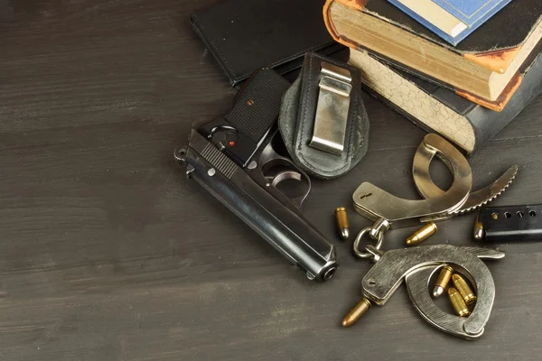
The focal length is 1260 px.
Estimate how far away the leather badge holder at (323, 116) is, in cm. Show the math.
Edge pixels: (324, 56), (324, 179)
Physical span ~ 9.8 cm
Apparent span = 179 - 56 = 123 px
Depth = focal length * physical span / apparent span = 1260 * 9.8 / 123 = 100.4 cm
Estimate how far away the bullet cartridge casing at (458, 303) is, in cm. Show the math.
Edge pixels: (449, 287), (466, 316)
Physical span ~ 2.5 cm
Apparent span = sqrt((466 - 449)**2 + (316 - 287)**2) = 34 px
Depth = focal length * physical span / apparent span = 1260 * 2.5 / 34 = 92.6 cm
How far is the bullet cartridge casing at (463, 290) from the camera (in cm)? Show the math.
Edge pixels: (453, 273), (473, 302)
Physical span ~ 2.7 cm
Apparent span = sqrt((473 - 453)**2 + (302 - 273)**2) = 35 px
Depth = focal length * physical span / apparent span = 1260 * 2.7 / 35 = 97.2 cm
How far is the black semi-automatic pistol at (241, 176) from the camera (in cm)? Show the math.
Edge pixels: (176, 149), (330, 278)
Physical span ~ 15.8 cm
Apparent span = sqrt((330 - 176)**2 + (278 - 149)**2) = 201 px
Depth = focal length * physical span / apparent span = 1260 * 15.8 / 201 = 99.0 cm
